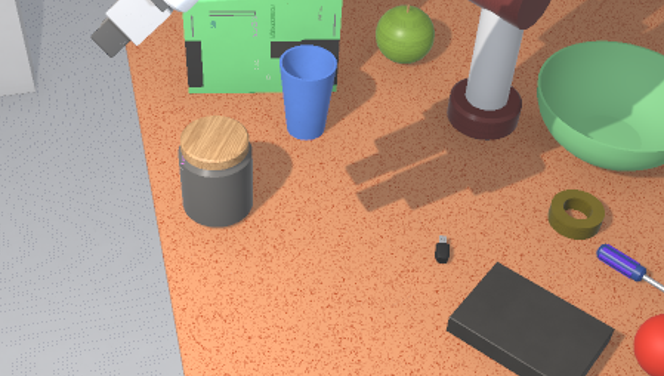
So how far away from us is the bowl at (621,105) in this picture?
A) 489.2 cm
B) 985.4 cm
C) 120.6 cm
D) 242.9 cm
C)
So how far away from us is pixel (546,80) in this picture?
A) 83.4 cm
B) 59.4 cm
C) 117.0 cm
C)
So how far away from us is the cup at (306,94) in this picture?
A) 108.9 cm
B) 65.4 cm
A)
